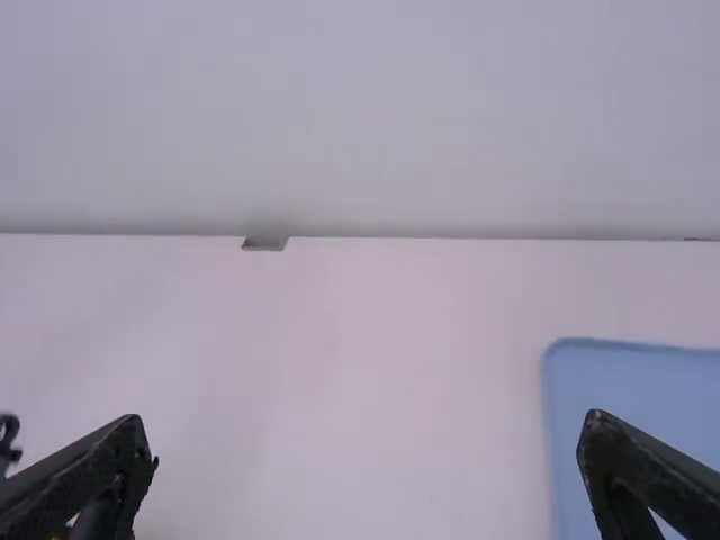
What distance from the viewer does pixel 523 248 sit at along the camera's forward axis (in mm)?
571

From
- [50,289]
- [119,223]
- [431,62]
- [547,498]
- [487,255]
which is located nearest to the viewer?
[547,498]

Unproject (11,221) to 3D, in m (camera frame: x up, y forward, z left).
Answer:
(0.092, 0.737, 0.590)

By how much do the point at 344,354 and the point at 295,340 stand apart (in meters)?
0.062

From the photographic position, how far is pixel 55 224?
2.391 feet

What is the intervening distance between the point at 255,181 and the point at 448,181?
261 mm

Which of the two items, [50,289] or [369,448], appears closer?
[369,448]

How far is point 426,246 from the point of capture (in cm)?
59.2

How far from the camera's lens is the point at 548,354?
448 mm

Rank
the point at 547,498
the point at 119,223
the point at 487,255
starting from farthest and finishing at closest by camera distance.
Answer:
the point at 119,223, the point at 487,255, the point at 547,498

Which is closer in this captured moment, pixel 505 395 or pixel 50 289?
pixel 505 395

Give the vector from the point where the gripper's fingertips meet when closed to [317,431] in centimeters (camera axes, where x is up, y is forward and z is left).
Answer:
(-11.3, 32.3, 4.2)

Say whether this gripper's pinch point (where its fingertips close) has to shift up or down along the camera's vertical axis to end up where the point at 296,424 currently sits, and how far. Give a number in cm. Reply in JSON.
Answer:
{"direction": "down", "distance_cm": 11.0}

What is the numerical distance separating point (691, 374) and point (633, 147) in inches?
9.95

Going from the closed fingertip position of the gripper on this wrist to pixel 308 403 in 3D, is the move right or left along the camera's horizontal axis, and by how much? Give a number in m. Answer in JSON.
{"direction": "left", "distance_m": 0.053}

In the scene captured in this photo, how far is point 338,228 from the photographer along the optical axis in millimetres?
648

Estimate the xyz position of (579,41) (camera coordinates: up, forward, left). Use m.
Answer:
(0.231, 0.431, -0.215)

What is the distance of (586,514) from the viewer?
34.2 centimetres

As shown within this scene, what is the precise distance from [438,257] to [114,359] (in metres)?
0.411

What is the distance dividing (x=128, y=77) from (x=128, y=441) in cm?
56.7

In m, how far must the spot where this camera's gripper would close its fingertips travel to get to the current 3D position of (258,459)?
0.351

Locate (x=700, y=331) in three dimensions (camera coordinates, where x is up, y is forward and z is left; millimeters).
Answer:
(-58, 451, -350)

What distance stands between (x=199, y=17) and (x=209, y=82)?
0.231ft

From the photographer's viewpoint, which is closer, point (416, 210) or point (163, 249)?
point (416, 210)

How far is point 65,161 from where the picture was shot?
632 millimetres

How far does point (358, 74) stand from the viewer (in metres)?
0.486

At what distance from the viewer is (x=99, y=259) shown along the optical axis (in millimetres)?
650
